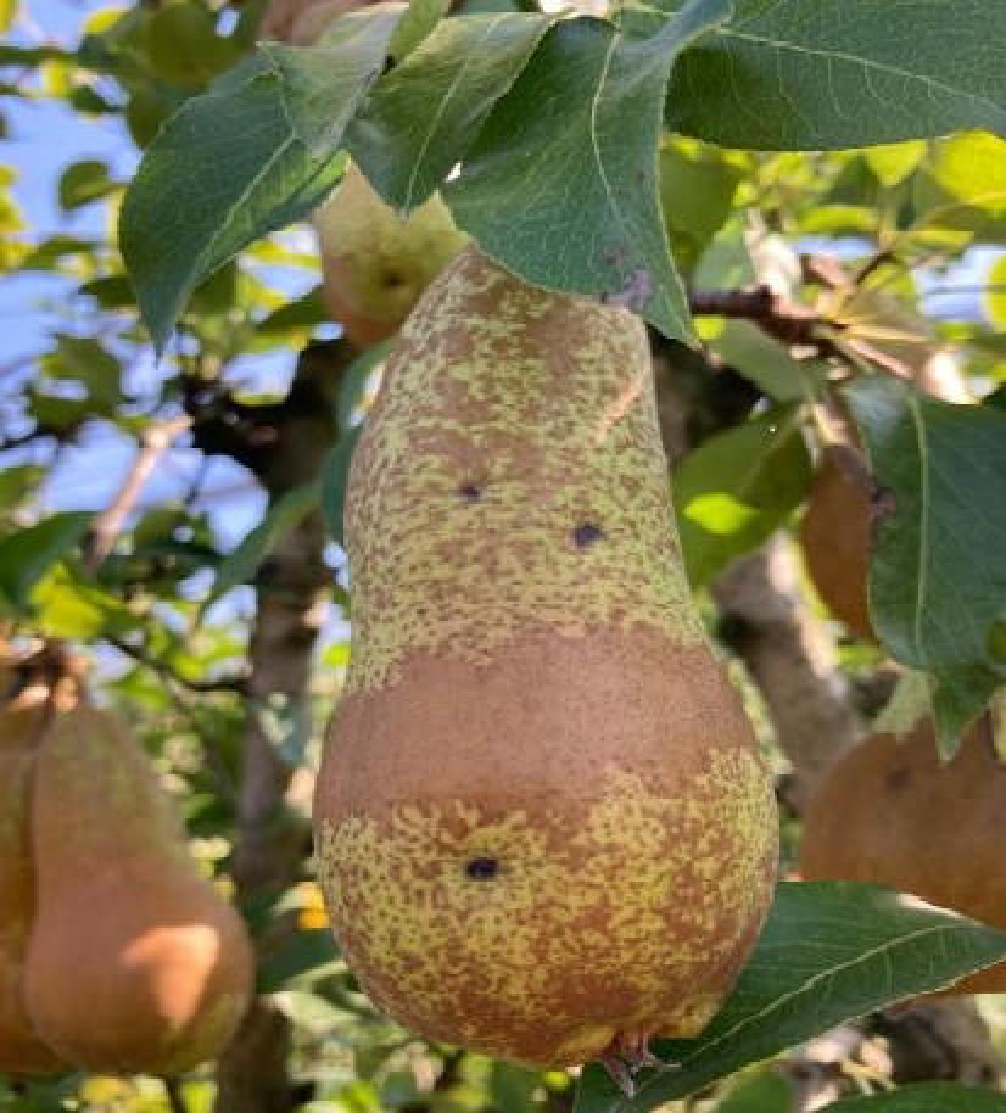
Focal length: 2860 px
[request] Is the brown twig @ (x=132, y=488) or is the pear @ (x=534, y=700) the farther one from the camera?
[reply] brown twig
[request] Let me know the length of the pear @ (x=534, y=700). Report lengths in centimetres. Leave out the unit.
[reply] 13
[request] How wide is the pear @ (x=534, y=700), for grasping purposes in centimetres? Leave out the unit.
[reply] 6
[request] How far does the pear @ (x=534, y=700) sit from the brown twig @ (x=132, y=488) in centimetres? Leave out the unit.
[reply] 40
